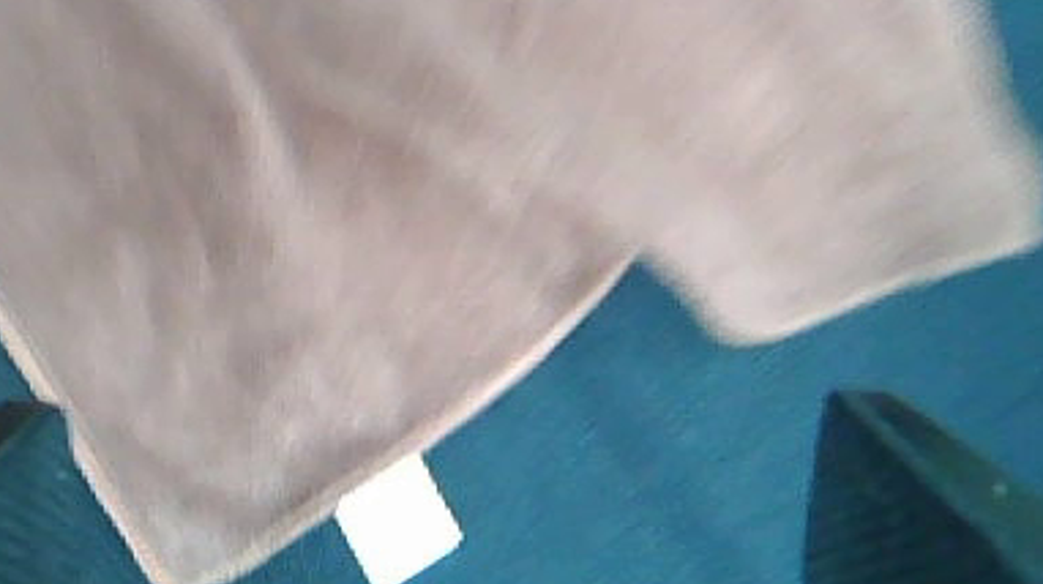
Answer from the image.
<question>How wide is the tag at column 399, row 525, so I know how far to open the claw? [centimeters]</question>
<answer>3.2 cm</answer>
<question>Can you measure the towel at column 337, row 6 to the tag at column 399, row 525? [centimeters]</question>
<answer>15.9 cm</answer>
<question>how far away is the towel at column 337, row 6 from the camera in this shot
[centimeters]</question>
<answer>41.7 cm</answer>
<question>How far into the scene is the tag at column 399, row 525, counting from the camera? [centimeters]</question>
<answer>40.8 cm</answer>
